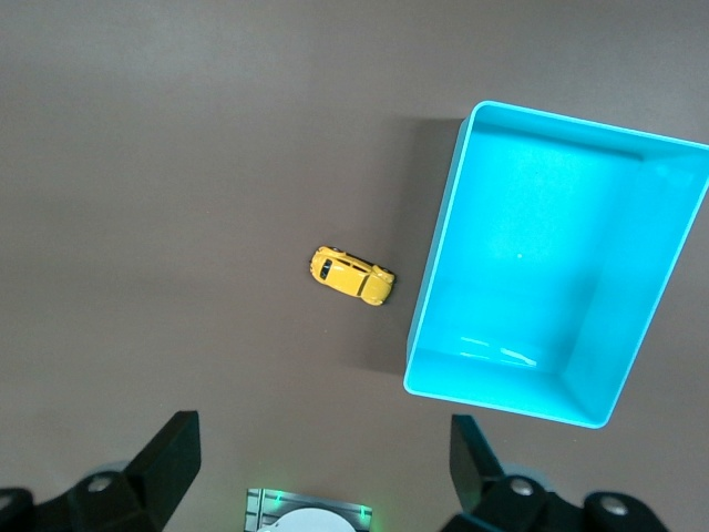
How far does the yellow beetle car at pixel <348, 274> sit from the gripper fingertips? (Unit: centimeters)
36.4 cm
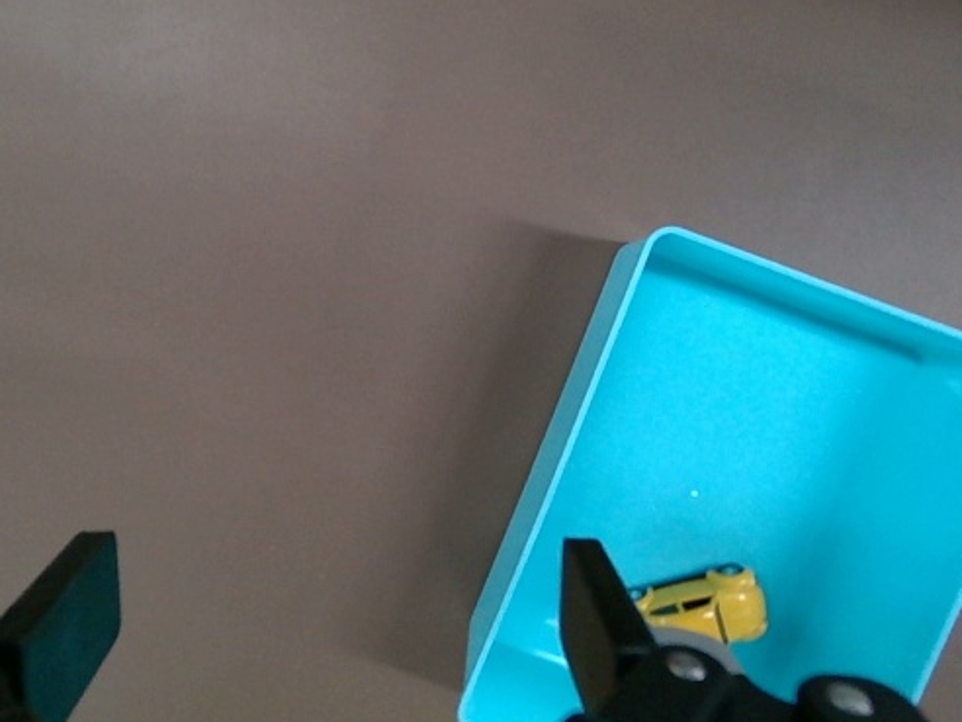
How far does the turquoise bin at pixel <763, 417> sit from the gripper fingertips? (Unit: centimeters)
44.1 cm
